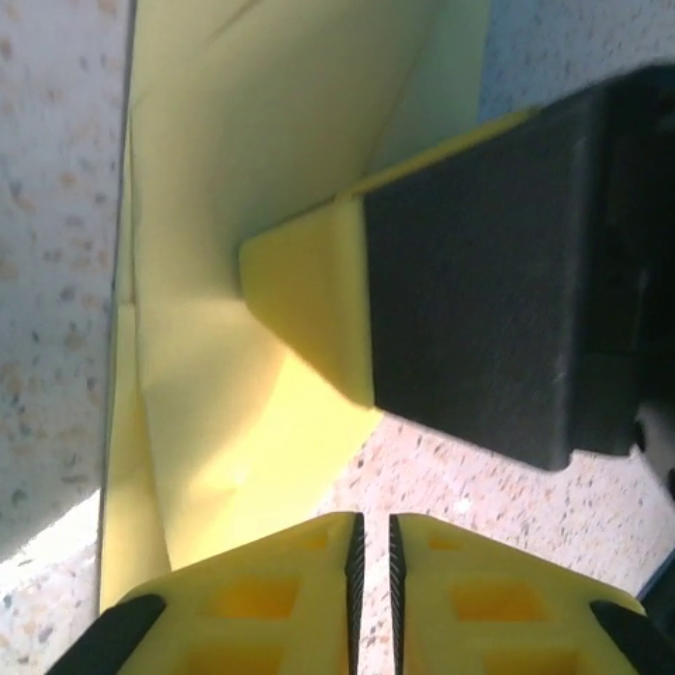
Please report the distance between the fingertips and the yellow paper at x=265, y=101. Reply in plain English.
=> Distance from the claw tips to the yellow paper at x=265, y=101 is estimated at 8.8 cm.
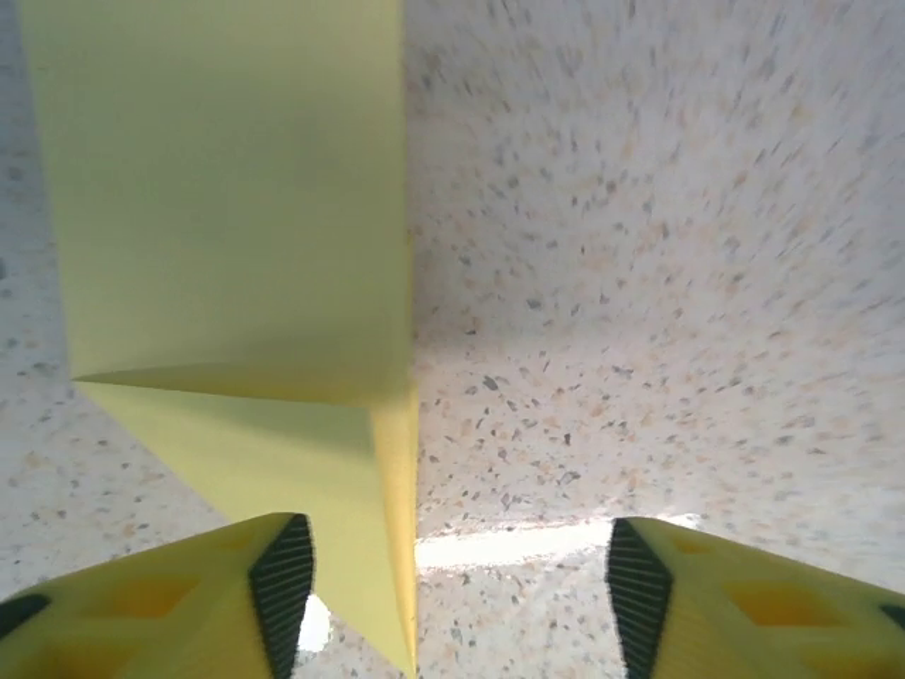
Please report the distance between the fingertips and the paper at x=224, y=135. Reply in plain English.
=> Distance from the claw tips to the paper at x=224, y=135 is estimated at 11.9 cm.
